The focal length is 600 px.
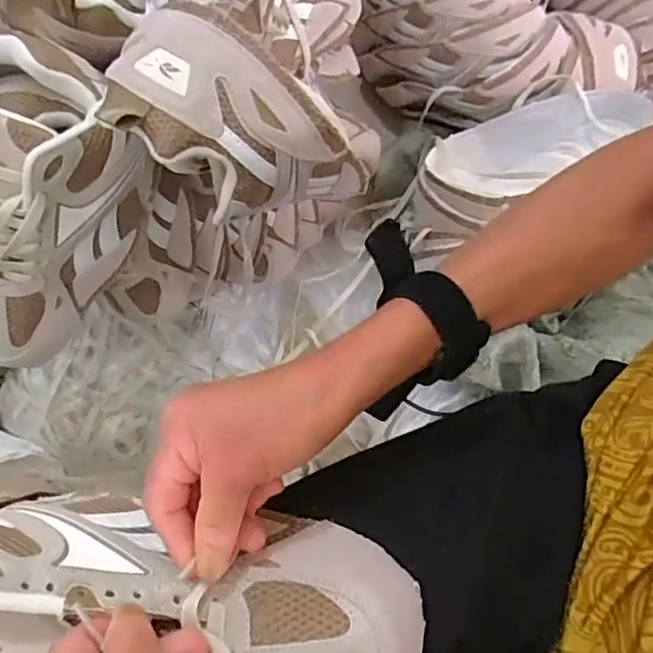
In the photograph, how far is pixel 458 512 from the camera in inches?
15.81

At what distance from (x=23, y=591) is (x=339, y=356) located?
16.1 centimetres

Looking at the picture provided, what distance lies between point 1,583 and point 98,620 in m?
0.041

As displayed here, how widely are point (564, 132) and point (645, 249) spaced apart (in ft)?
1.409

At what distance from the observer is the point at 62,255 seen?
40.8 cm

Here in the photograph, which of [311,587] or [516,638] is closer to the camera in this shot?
[311,587]

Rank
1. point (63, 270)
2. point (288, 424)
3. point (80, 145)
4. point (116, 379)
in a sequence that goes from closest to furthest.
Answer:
point (288, 424)
point (80, 145)
point (63, 270)
point (116, 379)

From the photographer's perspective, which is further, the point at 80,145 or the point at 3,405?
the point at 3,405

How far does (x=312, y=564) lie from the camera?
0.284m

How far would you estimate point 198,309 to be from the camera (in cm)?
62.6

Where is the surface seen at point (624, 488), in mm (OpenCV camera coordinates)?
(142, 78, 297)

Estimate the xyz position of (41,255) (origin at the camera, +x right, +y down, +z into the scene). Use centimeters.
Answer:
(-19.3, -4.8, 39.9)

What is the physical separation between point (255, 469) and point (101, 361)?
41.0 centimetres

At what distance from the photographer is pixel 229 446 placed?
0.251m

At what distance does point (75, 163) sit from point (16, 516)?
0.684 ft

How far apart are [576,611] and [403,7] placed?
26.90 inches

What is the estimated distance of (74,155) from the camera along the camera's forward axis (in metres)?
0.361

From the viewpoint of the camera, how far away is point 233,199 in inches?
15.04

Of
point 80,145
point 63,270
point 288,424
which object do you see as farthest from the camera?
point 63,270

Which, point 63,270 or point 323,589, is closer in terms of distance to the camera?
point 323,589

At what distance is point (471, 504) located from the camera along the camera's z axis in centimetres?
40.2

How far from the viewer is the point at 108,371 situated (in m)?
0.609

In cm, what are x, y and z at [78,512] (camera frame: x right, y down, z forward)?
(-12.5, 9.3, 29.9)
